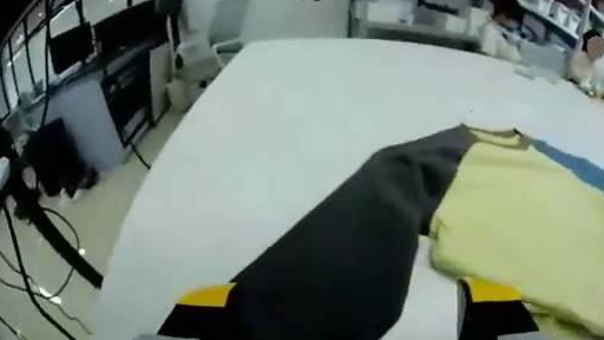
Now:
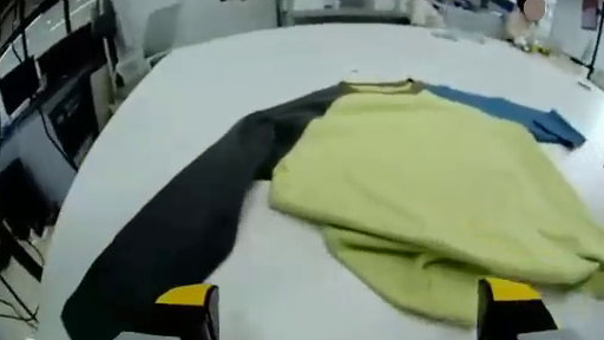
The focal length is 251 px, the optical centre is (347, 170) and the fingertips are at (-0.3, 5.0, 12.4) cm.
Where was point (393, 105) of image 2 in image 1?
[511, 161]
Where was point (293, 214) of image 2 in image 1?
[447, 271]
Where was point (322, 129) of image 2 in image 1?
[463, 181]
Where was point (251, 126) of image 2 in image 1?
[395, 166]
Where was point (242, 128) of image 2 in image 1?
[386, 166]
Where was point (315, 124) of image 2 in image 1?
[459, 176]
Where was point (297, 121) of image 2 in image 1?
[438, 167]
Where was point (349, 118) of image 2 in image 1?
[481, 171]
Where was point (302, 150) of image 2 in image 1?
[452, 203]
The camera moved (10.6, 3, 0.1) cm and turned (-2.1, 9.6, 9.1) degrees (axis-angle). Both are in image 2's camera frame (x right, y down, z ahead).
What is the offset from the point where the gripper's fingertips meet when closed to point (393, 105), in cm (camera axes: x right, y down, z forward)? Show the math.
In image 1: (511, 161)
Lens distortion: too large to triangulate
Depth ≈ 31.6 cm
Right of the camera ≈ 6.0 cm
Down from the camera ≈ -8.5 cm
From the fingertips = (right, down, depth) − fingertips = (6.0, -8.5, 31.6) − (-0.3, 5.0, 12.4) = (6.3, -13.5, 19.2) cm
Is that point where the fingertips would close? no
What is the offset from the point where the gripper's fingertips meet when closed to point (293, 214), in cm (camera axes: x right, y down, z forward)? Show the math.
In image 1: (447, 271)
Lens distortion: too large to triangulate
Depth ≈ 18.4 cm
Right of the camera ≈ -4.1 cm
Down from the camera ≈ 3.3 cm
From the fingertips = (right, down, depth) − fingertips = (-4.1, 3.3, 18.4) − (-0.3, 5.0, 12.4) = (-3.8, -1.7, 6.0) cm
Is that point where the fingertips would close? no
